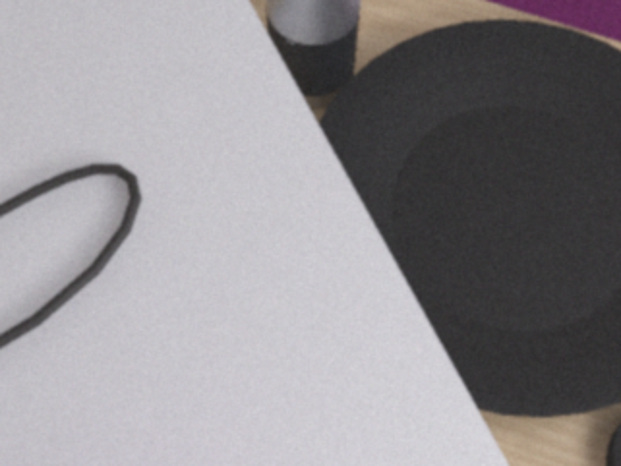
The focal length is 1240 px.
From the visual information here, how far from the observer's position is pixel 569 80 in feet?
2.54

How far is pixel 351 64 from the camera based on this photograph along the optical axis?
2.470 ft

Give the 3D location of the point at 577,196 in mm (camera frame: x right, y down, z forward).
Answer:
(162, -22, 749)

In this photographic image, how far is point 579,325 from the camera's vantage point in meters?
0.71

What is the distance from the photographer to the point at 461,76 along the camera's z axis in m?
0.78

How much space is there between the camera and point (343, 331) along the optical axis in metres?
0.43

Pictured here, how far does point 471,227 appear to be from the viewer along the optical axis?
0.74 m

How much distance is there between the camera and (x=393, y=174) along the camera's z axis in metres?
0.75

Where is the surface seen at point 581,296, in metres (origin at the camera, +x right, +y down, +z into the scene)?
(0.157, 0.037, 0.722)

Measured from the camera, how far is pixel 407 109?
0.77 meters

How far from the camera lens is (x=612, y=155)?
76.1cm
